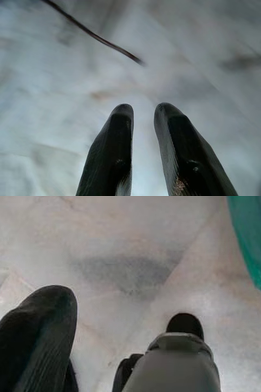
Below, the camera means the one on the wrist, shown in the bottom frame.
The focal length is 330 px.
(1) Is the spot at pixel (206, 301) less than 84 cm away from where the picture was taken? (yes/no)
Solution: yes
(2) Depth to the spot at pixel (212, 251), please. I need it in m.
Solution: 0.617
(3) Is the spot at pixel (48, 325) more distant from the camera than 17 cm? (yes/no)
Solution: no
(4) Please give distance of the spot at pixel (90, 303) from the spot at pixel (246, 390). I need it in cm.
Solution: 33.5
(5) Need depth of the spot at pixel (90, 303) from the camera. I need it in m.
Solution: 0.652
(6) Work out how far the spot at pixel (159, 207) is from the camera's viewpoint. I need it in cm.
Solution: 63.6
